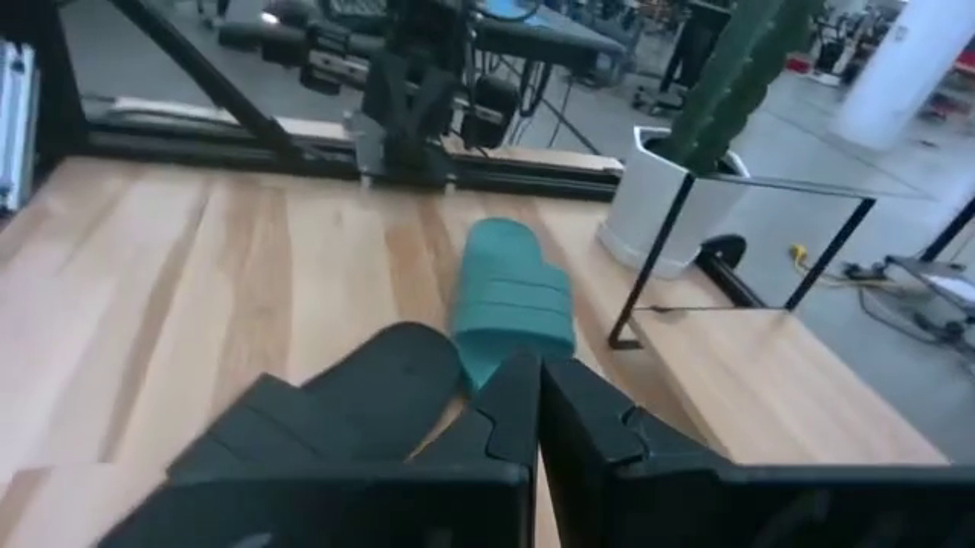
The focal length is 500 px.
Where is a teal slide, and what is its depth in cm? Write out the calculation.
Pixel: (512, 291)
Opposite edges: (450, 315), (565, 275)
Apparent size = √((565 - 450)² + (315 - 275)²) = 122 px
True size ≈ 10.5 cm
Distance = focal length × true size / apparent size = 500 × 10.5 / 122 = 43.0 cm
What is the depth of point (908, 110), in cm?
468.9
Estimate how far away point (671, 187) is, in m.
0.531
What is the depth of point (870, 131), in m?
4.925
